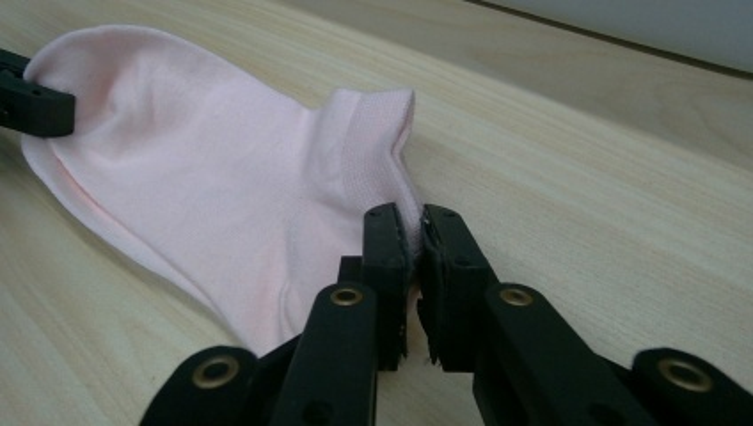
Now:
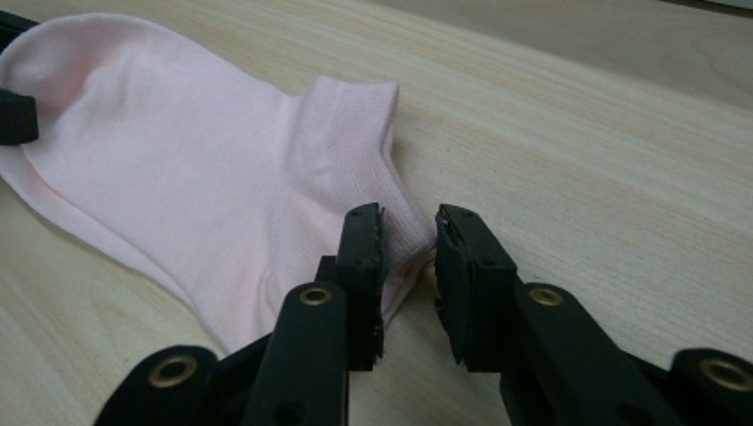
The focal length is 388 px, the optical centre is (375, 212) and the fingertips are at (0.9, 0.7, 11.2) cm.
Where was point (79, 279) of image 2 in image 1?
[107, 298]
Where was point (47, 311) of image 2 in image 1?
[76, 327]
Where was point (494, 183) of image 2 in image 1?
[503, 224]
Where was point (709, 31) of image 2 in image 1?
[703, 88]
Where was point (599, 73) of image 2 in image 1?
[602, 123]
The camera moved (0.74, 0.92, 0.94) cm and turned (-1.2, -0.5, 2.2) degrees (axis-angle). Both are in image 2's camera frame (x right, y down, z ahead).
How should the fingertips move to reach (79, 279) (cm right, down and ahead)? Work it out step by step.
Same point in image 1: (107, 298)
Lens distortion: small
Corrected for the turn = (107, 298) rotated by (1.2, 0.5, -2.2) degrees = (116, 299)
Disparity in x = 116 - 79 = 37 px
Pixels from centre = 116 - 375 = -259 px
Depth = (focal length · move right - pixels from centre · move ahead) / disparity = (388 · 0.74 - (-259) · 0.94) / 37 = (287.12 - (-243.46)) / 37 = 530.58 / 37 = 14.3 cm
Right of the camera ≈ -11.1 cm
Down from the camera ≈ 2.5 cm
From the fingertips = (right, down, depth) - fingertips = (-11.1, 2.5, 14.3) - (0.9, 0.7, 11.2) = (-12.0, 1.8, 3.1) cm
Between the fingers? no
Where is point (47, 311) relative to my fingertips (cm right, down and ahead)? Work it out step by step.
Same point in image 1: (76, 327)
Lens distortion: small
Corrected for the turn = (76, 327) rotated by (1.2, 0.5, -2.2) degrees = (88, 329)
Disparity in x = 88 - 47 = 41 px
Pixels from centre = 88 - 375 = -287 px
Depth = (focal length · move right - pixels from centre · move ahead) / disparity = (388 · 0.74 - (-287) · 0.94) / 41 = (287.12 - (-269.78)) / 41 = 556.9 / 41 = 13.6 cm
Right of the camera ≈ -11.7 cm
Down from the camera ≈ 3.5 cm
From the fingertips = (right, down, depth) - fingertips = (-11.7, 3.5, 13.6) - (0.9, 0.7, 11.2) = (-12.6, 2.8, 2.4) cm
Between the fingers? no
